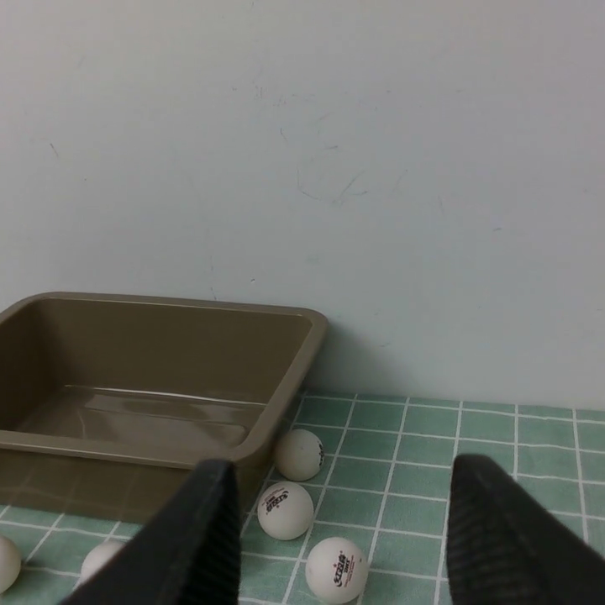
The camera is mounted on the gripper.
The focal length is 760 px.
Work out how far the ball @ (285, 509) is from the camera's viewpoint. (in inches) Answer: Around 21.0 in
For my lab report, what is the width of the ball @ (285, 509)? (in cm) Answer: Around 4.1 cm
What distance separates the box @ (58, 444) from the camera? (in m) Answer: Around 0.526 m
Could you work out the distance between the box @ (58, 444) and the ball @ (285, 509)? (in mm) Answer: Around 163 mm
